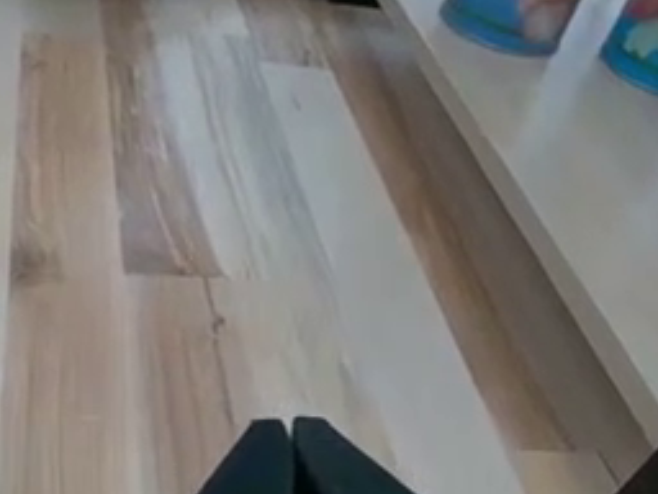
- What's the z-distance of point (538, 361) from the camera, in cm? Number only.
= 34.9
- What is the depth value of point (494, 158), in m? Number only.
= 0.382
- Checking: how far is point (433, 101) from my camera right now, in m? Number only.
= 0.501
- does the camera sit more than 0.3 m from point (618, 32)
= Yes.
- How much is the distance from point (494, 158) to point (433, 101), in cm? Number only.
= 12.8
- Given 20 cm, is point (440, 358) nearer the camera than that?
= No.
